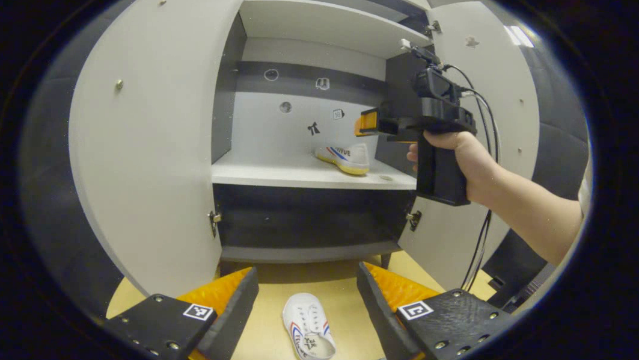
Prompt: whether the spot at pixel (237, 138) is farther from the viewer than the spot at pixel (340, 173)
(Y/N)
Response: Y

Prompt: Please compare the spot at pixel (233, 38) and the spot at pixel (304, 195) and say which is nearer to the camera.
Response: the spot at pixel (233, 38)

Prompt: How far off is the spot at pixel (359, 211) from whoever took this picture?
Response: 64.8cm

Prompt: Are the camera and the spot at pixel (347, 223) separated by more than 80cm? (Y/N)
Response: N

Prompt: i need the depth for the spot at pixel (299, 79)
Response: 45.5cm

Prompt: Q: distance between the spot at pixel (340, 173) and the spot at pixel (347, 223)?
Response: 23.2cm

